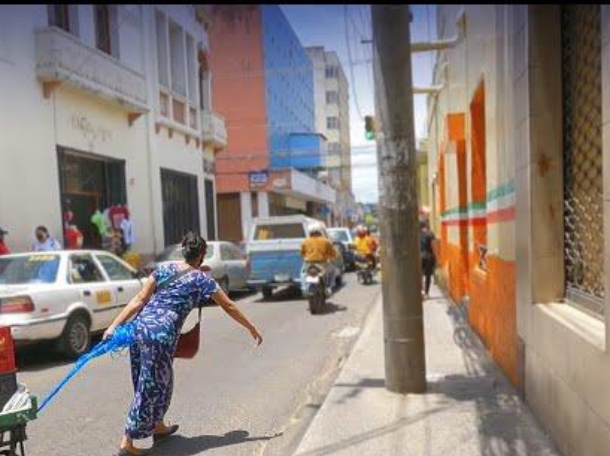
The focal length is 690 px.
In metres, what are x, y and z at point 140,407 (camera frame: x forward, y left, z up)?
(4.73, 1.13, -1.24)

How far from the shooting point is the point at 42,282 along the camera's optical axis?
8.36 meters

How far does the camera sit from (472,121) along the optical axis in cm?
926

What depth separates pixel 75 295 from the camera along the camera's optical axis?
8.41 meters

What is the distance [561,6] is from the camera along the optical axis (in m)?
4.93

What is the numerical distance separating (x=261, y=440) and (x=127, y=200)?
894 cm

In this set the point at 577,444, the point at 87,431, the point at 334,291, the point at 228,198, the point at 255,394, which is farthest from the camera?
the point at 228,198

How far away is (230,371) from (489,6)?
4626 mm

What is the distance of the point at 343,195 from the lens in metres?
67.6

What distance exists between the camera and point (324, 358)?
849 centimetres

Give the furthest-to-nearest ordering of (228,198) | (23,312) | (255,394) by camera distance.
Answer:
(228,198), (23,312), (255,394)

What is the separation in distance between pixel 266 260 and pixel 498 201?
7.65m

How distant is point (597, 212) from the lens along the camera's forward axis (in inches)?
170

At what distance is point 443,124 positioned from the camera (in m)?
13.3

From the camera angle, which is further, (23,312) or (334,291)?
(334,291)

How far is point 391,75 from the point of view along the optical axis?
6169mm

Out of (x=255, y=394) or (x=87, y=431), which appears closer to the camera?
(x=87, y=431)

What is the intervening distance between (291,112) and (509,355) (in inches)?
1440

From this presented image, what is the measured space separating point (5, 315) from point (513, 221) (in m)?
5.60

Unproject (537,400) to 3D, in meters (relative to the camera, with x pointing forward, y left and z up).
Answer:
(5.06, -1.73, -1.28)

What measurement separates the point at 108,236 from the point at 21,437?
9675mm

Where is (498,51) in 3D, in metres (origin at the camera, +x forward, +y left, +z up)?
(6.58, -1.81, 1.65)
